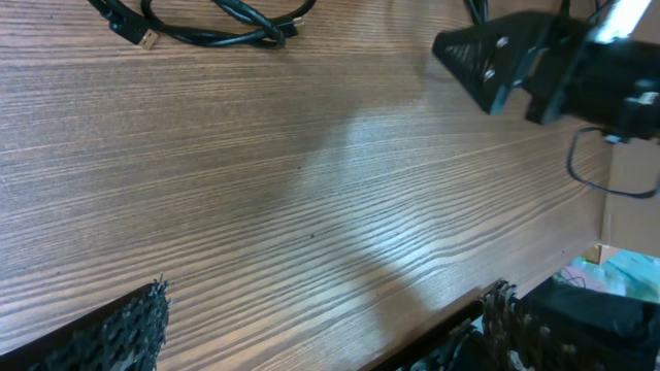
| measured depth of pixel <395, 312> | 399 millimeters |
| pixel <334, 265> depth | 335 millimeters |
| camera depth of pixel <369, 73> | 318 millimeters |
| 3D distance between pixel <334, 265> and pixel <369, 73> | 190 millimeters |
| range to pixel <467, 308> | 483 millimeters |
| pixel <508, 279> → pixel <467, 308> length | 111 millimeters |
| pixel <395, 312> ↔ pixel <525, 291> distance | 323 millimeters |
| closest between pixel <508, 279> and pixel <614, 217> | pixel <508, 279> |
